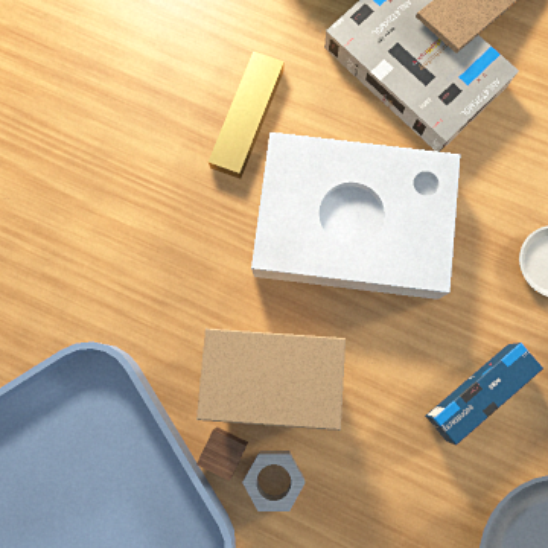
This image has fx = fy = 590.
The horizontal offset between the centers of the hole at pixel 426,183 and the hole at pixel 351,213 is 6 centimetres.
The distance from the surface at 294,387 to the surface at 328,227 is 16 centimetres.
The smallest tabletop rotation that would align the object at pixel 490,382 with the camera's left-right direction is 39°.
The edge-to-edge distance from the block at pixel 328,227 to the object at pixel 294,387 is 5 centimetres.
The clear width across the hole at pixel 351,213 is 5 centimetres.
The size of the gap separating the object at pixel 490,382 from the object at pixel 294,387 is 7 centimetres.
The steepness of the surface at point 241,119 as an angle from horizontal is 0°.
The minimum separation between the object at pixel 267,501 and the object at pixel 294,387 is 3 centimetres.
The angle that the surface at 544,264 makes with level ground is 0°.
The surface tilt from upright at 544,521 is 90°.
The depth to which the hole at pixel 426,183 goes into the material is 1 centimetre.
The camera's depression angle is 80°.
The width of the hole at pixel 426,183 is 2 centimetres.
